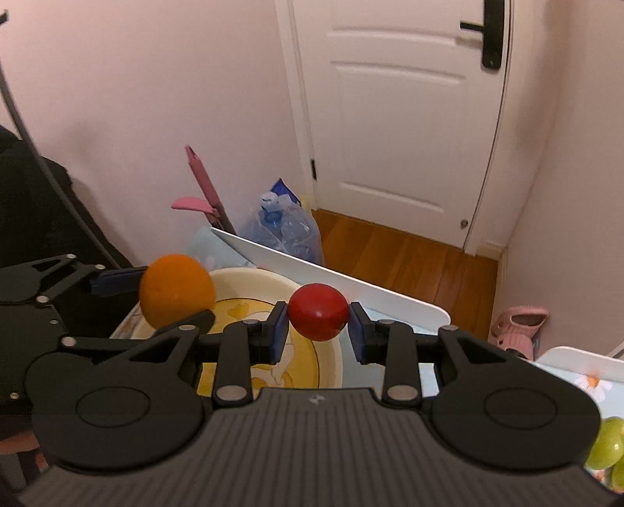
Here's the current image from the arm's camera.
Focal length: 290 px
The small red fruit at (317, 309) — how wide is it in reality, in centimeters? Maybe 3 cm.
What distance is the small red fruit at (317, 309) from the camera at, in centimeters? About 13 cm.
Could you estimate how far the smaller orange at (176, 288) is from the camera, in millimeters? Close to 173 mm.
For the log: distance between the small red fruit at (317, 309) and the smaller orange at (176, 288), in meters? Just about 0.10 m.
